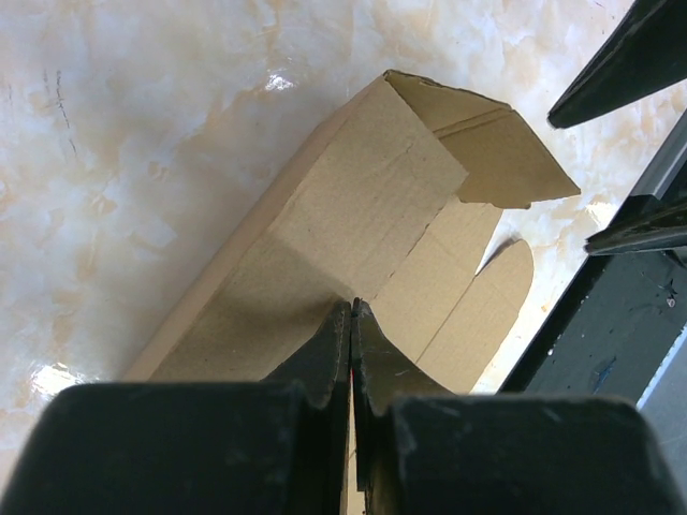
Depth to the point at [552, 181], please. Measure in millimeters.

177 millimeters.

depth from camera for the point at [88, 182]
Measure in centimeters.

19.0 centimeters.

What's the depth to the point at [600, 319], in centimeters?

32.9 centimeters.

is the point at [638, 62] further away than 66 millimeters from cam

Yes.

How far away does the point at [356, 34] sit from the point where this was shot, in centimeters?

22.5 centimeters.

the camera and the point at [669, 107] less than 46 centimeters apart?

Yes.

